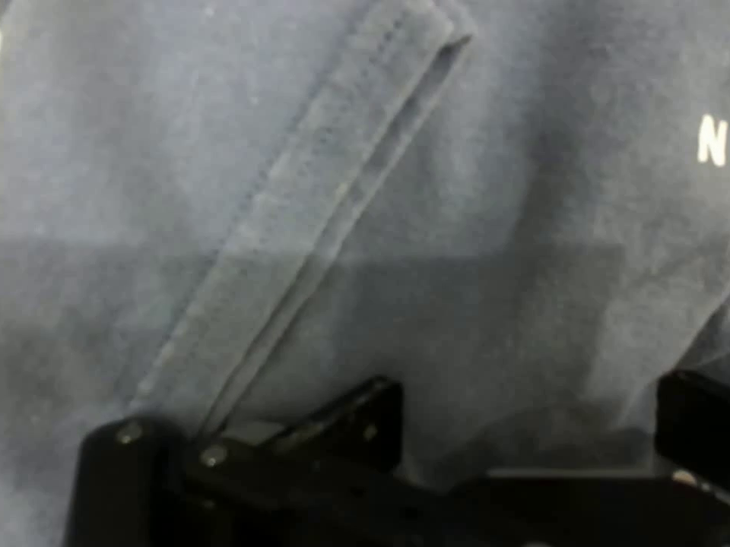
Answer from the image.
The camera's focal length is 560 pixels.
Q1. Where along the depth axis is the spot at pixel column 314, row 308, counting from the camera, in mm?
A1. 123 millimetres

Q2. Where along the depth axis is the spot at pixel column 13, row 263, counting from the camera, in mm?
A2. 124 millimetres

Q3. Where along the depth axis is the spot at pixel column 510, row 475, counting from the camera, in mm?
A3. 86 millimetres

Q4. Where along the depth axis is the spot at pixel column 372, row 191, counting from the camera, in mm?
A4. 119 millimetres

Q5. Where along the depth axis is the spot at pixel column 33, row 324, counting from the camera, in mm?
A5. 125 millimetres

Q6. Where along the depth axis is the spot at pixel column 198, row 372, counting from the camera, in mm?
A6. 122 millimetres

